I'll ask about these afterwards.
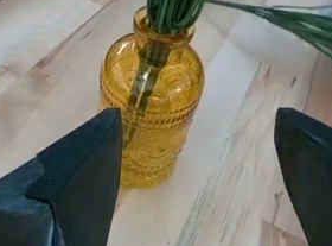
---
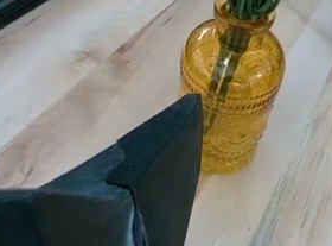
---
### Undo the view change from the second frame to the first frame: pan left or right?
left

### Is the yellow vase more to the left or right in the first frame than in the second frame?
left

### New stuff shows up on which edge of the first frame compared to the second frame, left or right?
right

